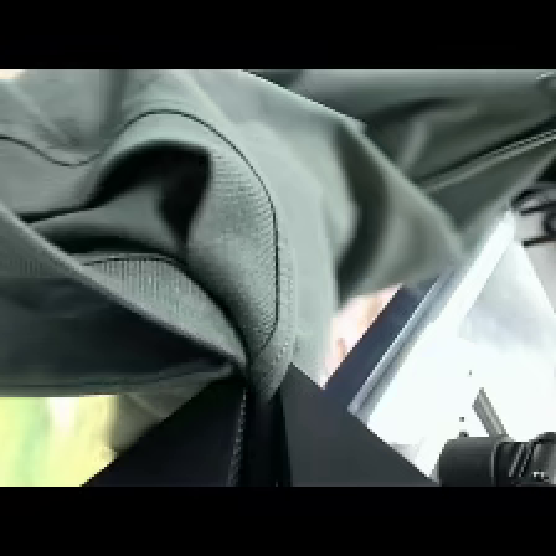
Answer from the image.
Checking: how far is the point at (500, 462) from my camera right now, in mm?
700 millimeters
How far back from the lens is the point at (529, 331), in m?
1.057 meters
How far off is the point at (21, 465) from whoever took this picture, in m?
0.441 meters
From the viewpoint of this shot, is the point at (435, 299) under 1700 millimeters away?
Yes
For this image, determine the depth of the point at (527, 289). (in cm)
108.8 centimeters
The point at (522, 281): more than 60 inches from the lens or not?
No
